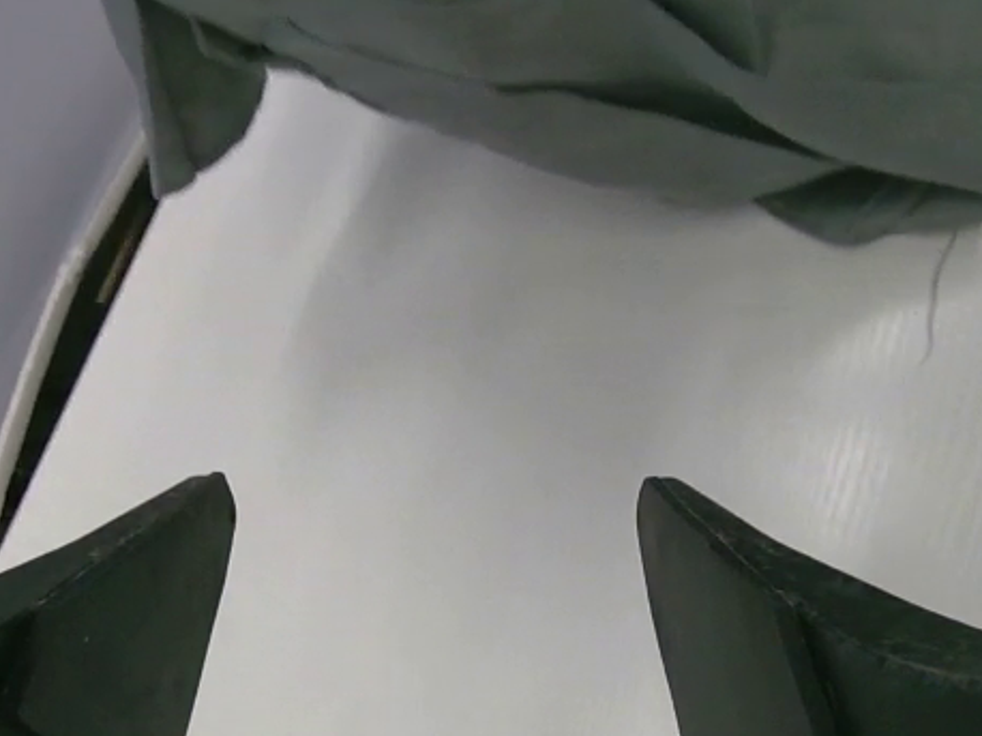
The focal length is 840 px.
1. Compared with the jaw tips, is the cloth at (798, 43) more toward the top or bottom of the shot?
top
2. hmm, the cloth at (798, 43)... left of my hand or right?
right
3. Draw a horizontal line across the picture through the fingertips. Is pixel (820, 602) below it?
yes
